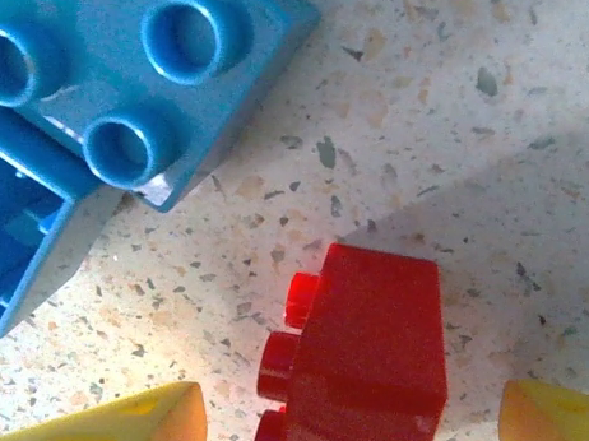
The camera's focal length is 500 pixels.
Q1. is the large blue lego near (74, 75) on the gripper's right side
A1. No.

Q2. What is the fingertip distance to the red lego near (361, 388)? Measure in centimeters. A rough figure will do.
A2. The straight-line distance between the gripper tips and the red lego near (361, 388) is 3 centimeters.

